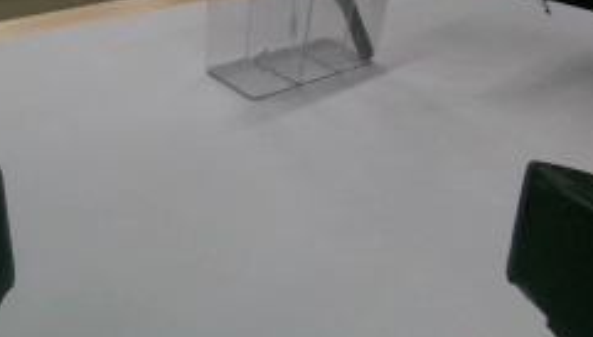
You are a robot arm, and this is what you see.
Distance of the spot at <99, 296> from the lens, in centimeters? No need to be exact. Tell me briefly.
21 cm.
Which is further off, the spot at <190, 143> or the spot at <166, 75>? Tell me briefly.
That would be the spot at <166, 75>.
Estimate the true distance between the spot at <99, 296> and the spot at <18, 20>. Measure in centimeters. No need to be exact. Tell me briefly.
They're about 39 cm apart.
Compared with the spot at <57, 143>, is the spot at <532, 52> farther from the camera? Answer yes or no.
Yes.
